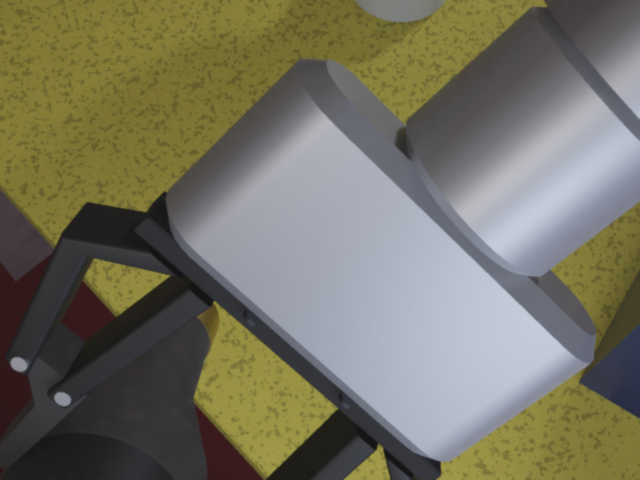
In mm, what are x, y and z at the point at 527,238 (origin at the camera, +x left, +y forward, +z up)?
(-46, 207, 0)

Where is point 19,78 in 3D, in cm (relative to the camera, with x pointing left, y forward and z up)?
(22.7, 71.1, 12.2)

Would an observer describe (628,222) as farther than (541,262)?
Yes

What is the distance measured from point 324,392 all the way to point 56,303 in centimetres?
7.4

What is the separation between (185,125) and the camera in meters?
0.699

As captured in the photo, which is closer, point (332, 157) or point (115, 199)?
point (332, 157)

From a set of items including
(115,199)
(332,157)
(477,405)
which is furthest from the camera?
(115,199)

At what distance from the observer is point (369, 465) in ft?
1.975

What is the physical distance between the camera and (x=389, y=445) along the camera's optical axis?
0.255 metres

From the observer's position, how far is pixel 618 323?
60.2cm

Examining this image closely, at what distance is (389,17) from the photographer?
2.401 feet

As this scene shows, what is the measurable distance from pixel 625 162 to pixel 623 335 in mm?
378

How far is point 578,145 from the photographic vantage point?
0.195 m

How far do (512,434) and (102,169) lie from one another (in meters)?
0.342

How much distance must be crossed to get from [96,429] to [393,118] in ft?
0.422

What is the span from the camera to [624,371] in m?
0.574

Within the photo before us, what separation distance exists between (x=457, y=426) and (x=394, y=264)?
50 millimetres

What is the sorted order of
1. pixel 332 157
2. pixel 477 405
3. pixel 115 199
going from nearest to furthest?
1. pixel 332 157
2. pixel 477 405
3. pixel 115 199

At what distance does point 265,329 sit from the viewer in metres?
0.243

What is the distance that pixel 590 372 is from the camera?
1.979 feet

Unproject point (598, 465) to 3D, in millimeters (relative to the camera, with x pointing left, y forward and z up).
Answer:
(-179, 605, -145)

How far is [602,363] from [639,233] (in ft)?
0.434
